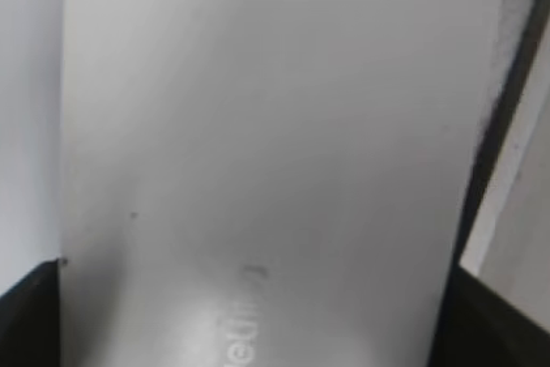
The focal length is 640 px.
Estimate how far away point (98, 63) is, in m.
0.092
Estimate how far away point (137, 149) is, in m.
0.095
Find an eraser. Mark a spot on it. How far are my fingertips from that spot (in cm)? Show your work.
Where the fingertips would meet: pixel (241, 301), depth ~ 12.1 cm
Eraser: pixel (264, 178), depth ~ 9.5 cm
Ahead = object depth - fingertip depth = 9.5 - 12.1 = -2.6 cm
Right of the fingertips ~ 0.4 cm
Down from the fingertips ~ -2.4 cm
Total distance = sqrt(ahead**2 + right**2 + down**2) = sqrt((-2.6)**2 + 0.4**2 + (-2.4)**2) = 3.6 cm
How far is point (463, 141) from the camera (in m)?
0.095
